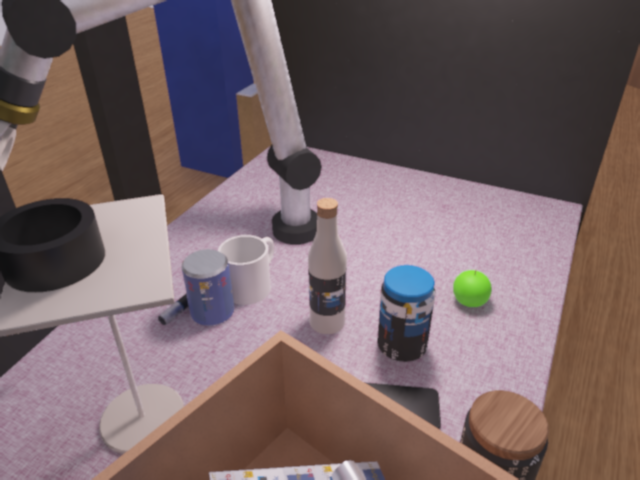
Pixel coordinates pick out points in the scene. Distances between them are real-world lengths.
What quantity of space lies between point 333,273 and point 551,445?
105.7 cm

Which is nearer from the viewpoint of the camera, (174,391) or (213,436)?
(213,436)

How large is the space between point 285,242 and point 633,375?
128.2cm

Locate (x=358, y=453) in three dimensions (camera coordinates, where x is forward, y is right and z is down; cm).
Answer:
(64.4, 4.5, 25.2)

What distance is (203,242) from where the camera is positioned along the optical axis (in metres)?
1.102

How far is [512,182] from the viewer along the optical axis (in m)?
1.251

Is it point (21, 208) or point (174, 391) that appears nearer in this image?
point (21, 208)

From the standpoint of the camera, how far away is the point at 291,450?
711 mm

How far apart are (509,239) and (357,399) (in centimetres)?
63.7

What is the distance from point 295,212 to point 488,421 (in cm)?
59.6

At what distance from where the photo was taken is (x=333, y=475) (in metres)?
0.532

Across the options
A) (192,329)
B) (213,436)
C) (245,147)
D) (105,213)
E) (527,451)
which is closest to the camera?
(527,451)

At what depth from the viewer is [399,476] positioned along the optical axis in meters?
0.607

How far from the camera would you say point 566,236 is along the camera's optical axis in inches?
43.61

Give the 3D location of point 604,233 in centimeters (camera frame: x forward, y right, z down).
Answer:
(233.5, 121.9, -2.8)

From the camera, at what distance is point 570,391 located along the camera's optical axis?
165.2cm

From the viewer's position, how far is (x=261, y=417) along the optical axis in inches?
26.59
